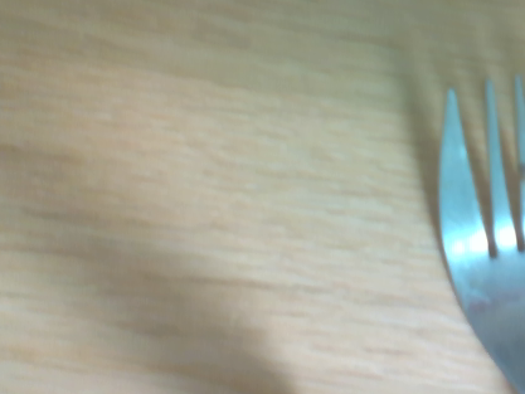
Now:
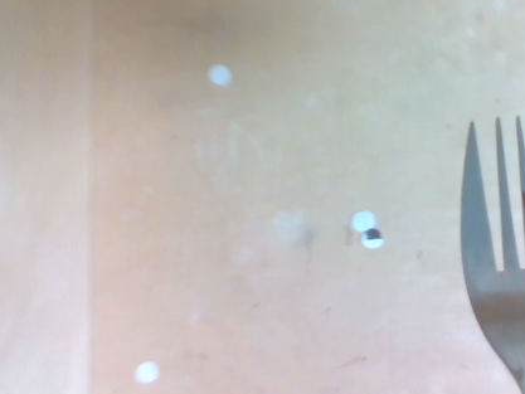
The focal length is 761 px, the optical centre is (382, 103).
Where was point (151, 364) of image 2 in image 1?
out of view
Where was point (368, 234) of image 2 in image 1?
out of view
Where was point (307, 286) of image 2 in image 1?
out of view
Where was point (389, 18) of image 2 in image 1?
out of view
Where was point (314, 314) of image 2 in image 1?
out of view
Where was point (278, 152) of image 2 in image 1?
out of view
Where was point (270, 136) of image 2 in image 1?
out of view
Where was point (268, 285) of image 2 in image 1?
out of view
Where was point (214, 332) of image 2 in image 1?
out of view
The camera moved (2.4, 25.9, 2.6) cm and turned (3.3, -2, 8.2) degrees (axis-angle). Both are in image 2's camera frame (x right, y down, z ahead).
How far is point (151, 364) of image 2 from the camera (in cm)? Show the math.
Same point in image 1: out of view, so can't triangulate
Depth by eye ≈ 30.2 cm
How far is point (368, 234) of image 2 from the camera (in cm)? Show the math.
Same point in image 1: out of view, so can't triangulate
Depth by eye ≈ 30.2 cm
